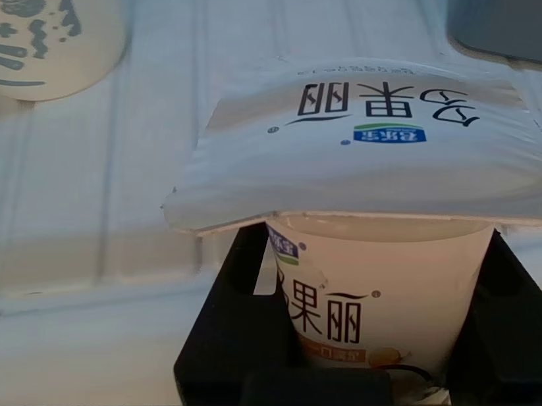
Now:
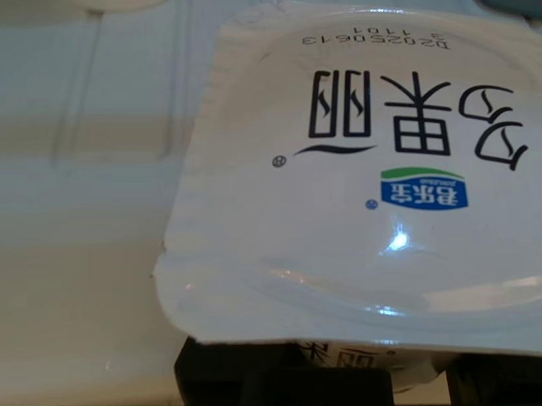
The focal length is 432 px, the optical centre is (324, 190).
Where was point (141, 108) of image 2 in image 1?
[72, 220]
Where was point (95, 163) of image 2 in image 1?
[23, 292]
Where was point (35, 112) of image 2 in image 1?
out of view
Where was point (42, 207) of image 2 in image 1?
out of view
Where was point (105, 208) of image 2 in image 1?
[32, 345]
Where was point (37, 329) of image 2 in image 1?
out of view
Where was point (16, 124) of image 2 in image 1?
out of view
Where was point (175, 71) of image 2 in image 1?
[110, 170]
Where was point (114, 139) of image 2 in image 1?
[43, 261]
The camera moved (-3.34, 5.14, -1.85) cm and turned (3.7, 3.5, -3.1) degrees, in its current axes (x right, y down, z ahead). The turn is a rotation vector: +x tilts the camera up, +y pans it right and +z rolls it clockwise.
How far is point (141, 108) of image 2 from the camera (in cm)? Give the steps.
In image 1: (72, 220)
Lens distortion: small
Corrected for the turn = (72, 220) rotated by (-3.7, -3.5, 3.1) degrees = (32, 235)
Disparity in y = 235 - 108 = 127 px
Pixels from centre = 235 - 190 = 45 px
Depth = (focal length · move down - pixels from centre · move ahead) / disparity = (432 · 5.14 - 45 · (-1.85)) / 127 = (2220.48 - (-83.25)) / 127 = 2303.73 / 127 = 18.1 cm
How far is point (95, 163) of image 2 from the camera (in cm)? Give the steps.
In image 1: (23, 292)
Lens distortion: small
Corrected for the turn = (23, 292) rotated by (-3.7, -3.5, 3.1) degrees = (-30, 309)
Disparity in y = 309 - 163 = 146 px
Pixels from centre = 309 - 190 = 119 px
Depth = (focal length · move down - pixels from centre · move ahead) / disparity = (432 · 5.14 - 119 · (-1.85)) / 146 = (2220.48 - (-220.15)) / 146 = 2440.63 / 146 = 16.7 cm
